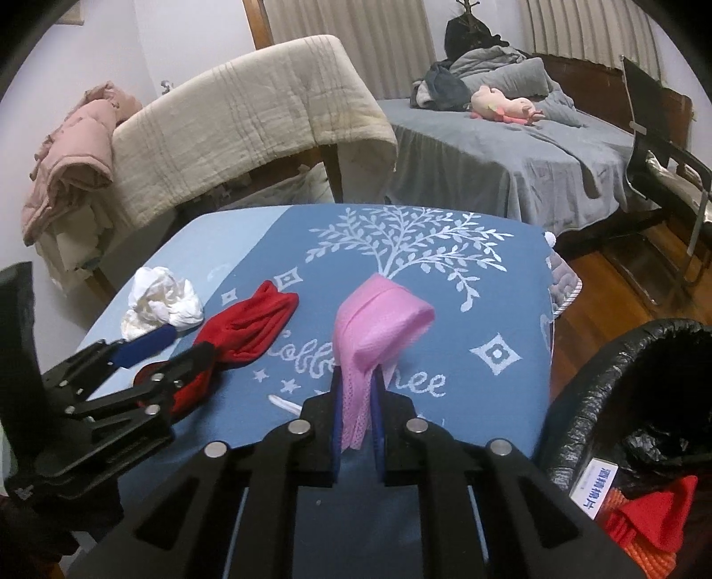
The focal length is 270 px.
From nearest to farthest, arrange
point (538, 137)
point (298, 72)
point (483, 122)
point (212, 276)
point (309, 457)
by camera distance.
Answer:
point (309, 457) < point (212, 276) < point (298, 72) < point (538, 137) < point (483, 122)

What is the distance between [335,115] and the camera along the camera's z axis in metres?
0.469

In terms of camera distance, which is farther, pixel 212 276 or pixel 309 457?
pixel 212 276

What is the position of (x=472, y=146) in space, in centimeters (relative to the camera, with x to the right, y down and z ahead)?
(33.3, -45.2, 63.9)

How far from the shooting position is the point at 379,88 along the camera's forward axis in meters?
1.946

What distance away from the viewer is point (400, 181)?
1.214 metres

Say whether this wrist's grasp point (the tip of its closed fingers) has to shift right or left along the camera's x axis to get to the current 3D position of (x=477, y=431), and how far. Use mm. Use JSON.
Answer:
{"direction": "right", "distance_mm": 66}

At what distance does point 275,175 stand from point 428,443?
238.7 cm

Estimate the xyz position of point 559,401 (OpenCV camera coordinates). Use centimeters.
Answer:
(12.6, 6.0, 12.6)

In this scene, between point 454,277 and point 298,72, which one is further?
point 298,72

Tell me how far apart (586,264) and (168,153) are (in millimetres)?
1427

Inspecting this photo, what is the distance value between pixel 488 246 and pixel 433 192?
0.824 m

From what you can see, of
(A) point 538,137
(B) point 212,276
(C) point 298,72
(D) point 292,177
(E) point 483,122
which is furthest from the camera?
(D) point 292,177

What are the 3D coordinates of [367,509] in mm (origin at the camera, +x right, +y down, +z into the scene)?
(6, 106, 112)

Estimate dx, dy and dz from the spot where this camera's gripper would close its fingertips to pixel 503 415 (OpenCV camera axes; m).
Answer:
(0.083, 0.027, 0.001)

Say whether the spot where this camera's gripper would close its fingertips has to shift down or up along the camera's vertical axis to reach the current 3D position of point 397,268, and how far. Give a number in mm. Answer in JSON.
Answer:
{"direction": "up", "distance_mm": 67}

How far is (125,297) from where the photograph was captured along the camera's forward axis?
0.326 m

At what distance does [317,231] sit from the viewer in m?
0.300

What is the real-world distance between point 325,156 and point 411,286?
0.556 meters

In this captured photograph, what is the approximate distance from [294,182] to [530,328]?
1.989 m

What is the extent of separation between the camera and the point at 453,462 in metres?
0.062

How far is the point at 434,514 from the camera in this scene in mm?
45

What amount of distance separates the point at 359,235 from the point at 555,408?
0.236 meters

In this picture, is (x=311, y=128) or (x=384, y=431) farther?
(x=311, y=128)

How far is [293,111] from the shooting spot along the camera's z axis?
0.468 metres

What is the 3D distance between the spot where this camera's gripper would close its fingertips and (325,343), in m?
0.069

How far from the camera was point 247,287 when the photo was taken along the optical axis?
25.9 centimetres
